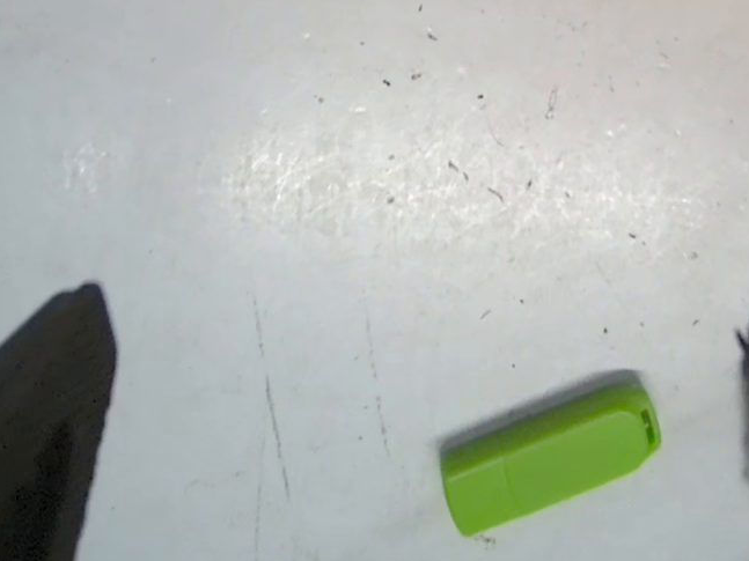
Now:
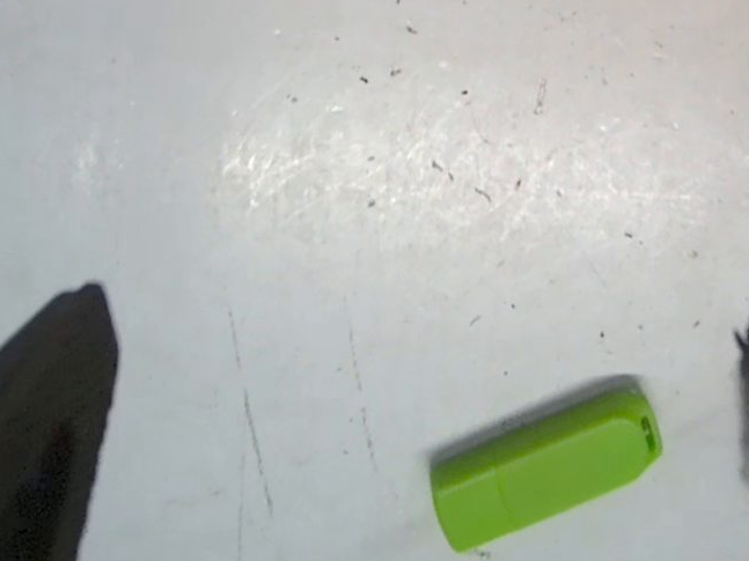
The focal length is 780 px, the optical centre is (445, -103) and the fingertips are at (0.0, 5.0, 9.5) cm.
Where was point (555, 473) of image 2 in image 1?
[558, 462]
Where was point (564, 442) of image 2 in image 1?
[567, 433]
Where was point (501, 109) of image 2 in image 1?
[514, 113]
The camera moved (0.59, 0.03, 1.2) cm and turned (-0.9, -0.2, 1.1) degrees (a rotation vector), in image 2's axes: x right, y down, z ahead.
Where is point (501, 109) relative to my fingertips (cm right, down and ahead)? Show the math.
Match in image 1: (514, 113)
Lens distortion: small
Corrected for the turn = (514, 113) rotated by (0.9, 0.2, -1.1) degrees = (520, 99)
Shift in x = 520 - 501 = 19 px
Pixels from centre = 520 - 445 = 75 px
Depth = (focal length × move right - pixels from centre × move ahead) / shift = (780 × 0.59 - 75 × 1.2) / 19 = (460.2 - 90) / 19 = 370.2 / 19 = 19.5 cm
Right of the camera ≈ 1.4 cm
Down from the camera ≈ 5.0 cm
From the fingertips = (right, down, depth) - fingertips = (1.4, 5.0, 19.5) - (0.0, 5.0, 9.5) = (1.4, 0.0, 10.0) cm
Would closing now pinch that exact spot? no
